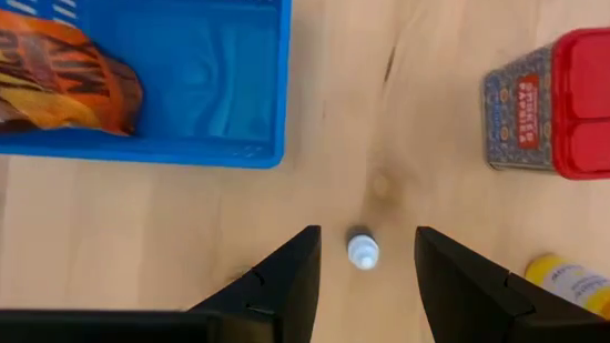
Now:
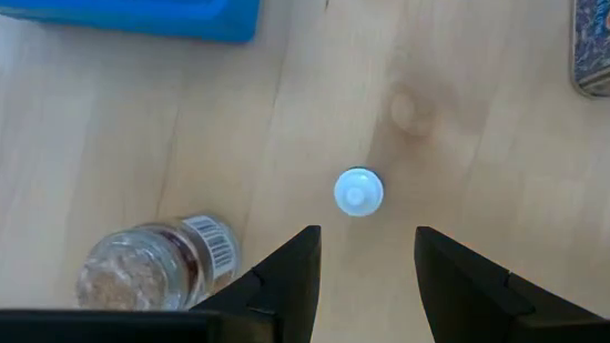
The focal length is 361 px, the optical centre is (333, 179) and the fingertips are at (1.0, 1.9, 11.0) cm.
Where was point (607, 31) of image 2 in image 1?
[501, 140]
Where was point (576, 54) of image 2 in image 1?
[486, 144]
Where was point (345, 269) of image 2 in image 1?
[354, 307]
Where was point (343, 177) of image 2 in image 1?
[352, 244]
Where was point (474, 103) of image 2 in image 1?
[427, 176]
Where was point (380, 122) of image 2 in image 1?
[367, 196]
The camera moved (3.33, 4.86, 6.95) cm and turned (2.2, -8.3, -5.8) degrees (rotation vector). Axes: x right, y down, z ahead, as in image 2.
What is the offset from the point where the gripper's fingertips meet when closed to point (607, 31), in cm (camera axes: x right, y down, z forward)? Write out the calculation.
Same point in image 1: (501, 140)
Lens distortion: small
Corrected for the turn = (501, 140) rotated by (-2.2, 8.3, 5.8) degrees = (572, 173)
Parallax in y = 173 - 31 = 142 px
Pixels from centre = 173 - 179 = -6 px
Depth = (focal length · move down - pixels from centre · move ahead) / parallax = (361 · 4.86 - (-6) · 6.95) / 142 = (1754.46 - (-41.7)) / 142 = 1796.16 / 142 = 12.6 cm
Right of the camera = (x - centre x) · depth / focal length = (607 - 333) · 12.6 / 361 = 9.6 cm
Down from the camera = (y - centre y) · depth / focal length = (31 - 179) · 12.6 / 361 = -5.2 cm
From the fingertips = (right, down, depth) - fingertips = (9.6, -5.2, 12.6) - (1.0, 1.9, 11.0) = (8.6, -7.1, 1.6) cm
Is that point where the fingertips would close? no
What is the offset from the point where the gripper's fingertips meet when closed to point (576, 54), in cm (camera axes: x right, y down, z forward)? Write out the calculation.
Same point in image 1: (486, 144)
Lens distortion: small
Corrected for the turn = (486, 144) rotated by (-2.2, 8.3, 5.8) degrees = (554, 175)
Parallax in y = 175 - 54 = 121 px
Pixels from centre = 175 - 179 = -4 px
Depth = (focal length · move down - pixels from centre · move ahead) / parallax = (361 · 4.86 - (-4) · 6.95) / 121 = (1754.46 - (-27.8)) / 121 = 1782.26 / 121 = 14.7 cm
Right of the camera = (x - centre x) · depth / focal length = (576 - 333) · 14.7 / 361 = 9.9 cm
Down from the camera = (y - centre y) · depth / focal length = (54 - 179) · 14.7 / 361 = -5.1 cm
From the fingertips = (right, down, depth) - fingertips = (9.9, -5.1, 14.7) - (1.0, 1.9, 11.0) = (8.9, -7.0, 3.7) cm
Is that point where the fingertips would close? no
